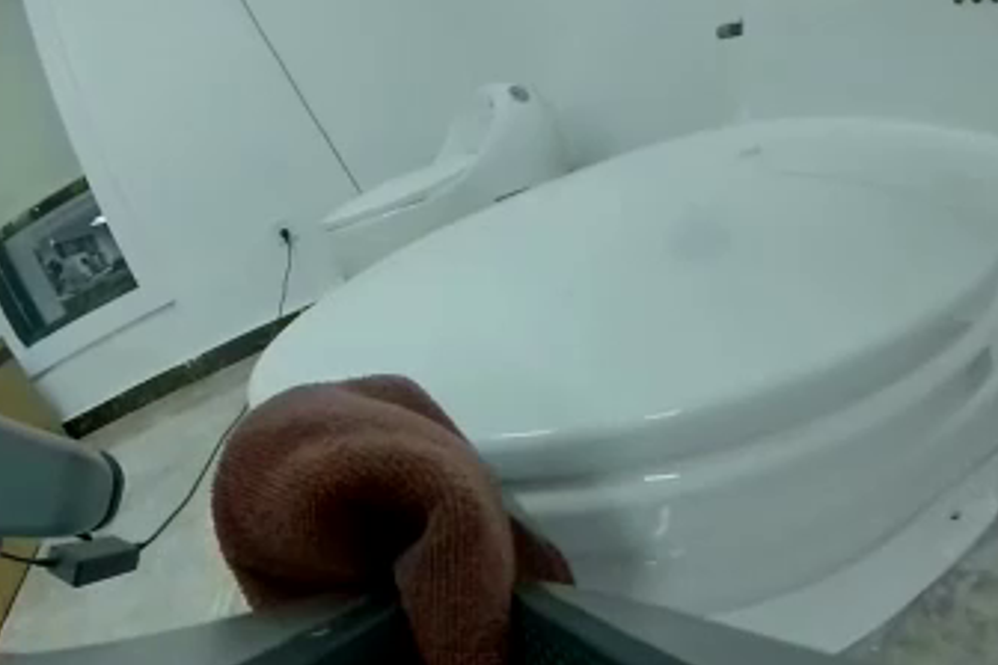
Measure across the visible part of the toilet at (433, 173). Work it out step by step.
Actual span ≈ 62.3 cm
Edge pixels: (323, 227), (551, 117)
Span in pixels = √((551 − 323)² + (227 − 117)²) = 253 px
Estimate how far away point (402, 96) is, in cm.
164.5
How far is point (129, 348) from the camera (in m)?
1.642
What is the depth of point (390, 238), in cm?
104.0
